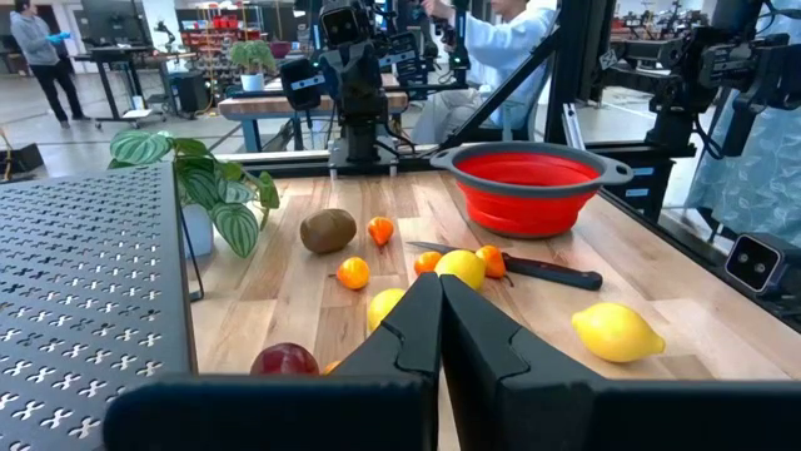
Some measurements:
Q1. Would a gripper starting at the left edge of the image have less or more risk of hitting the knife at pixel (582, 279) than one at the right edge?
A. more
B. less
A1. B

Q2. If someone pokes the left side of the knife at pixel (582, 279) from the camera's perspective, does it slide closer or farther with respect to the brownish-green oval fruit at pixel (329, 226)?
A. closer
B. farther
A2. B

